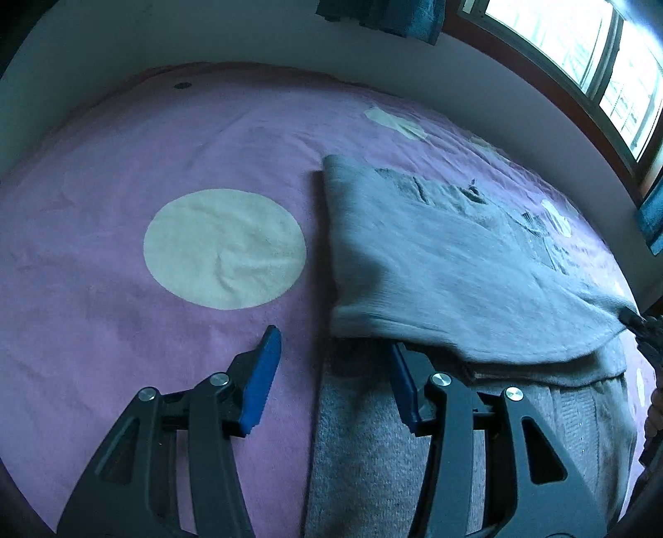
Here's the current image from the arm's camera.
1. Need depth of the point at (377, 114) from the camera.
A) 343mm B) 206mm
A)
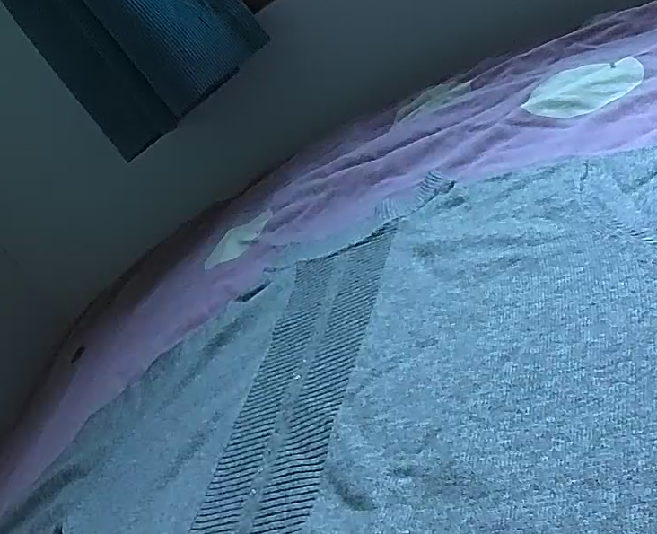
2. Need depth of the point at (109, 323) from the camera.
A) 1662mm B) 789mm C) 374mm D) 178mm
B)
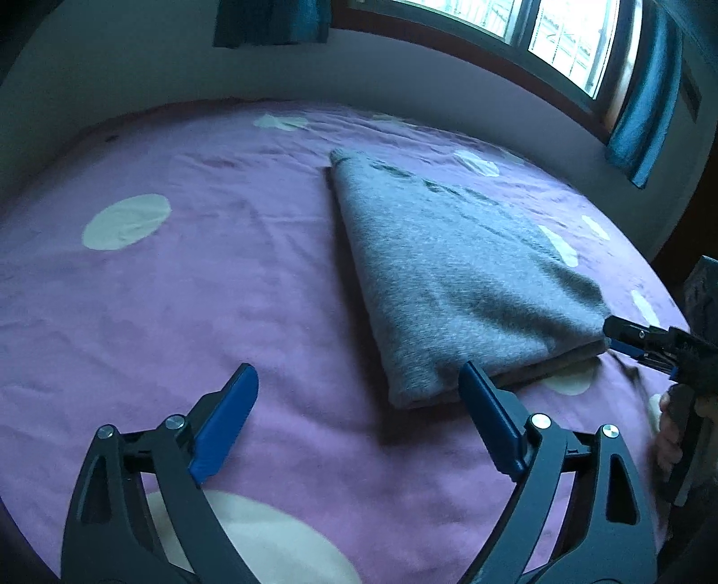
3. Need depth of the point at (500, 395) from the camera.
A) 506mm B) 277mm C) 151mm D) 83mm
D)
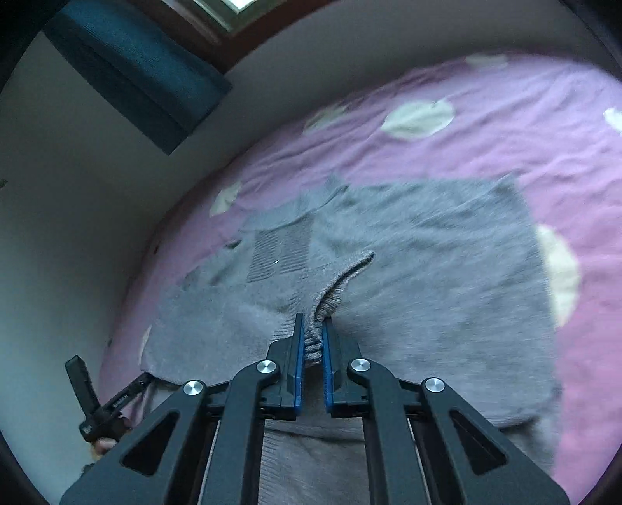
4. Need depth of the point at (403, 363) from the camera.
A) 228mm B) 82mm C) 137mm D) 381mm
C)
